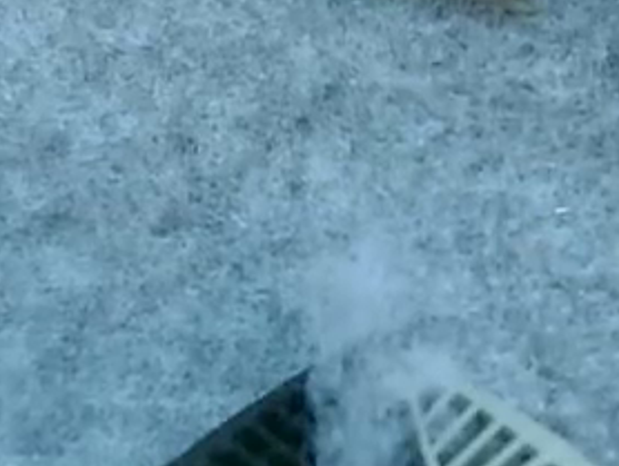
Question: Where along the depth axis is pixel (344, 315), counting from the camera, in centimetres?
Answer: Its depth is about 13.4 cm.

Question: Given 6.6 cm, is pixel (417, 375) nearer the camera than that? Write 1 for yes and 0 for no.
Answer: 0

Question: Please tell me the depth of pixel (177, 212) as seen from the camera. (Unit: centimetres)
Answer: Estimated at 14.0 cm.

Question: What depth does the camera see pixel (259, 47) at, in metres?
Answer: It's about 0.139 m away.

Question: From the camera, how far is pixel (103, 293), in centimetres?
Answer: Maybe 14.2 cm.

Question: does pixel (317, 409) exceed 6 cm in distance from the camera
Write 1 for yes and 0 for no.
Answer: 1

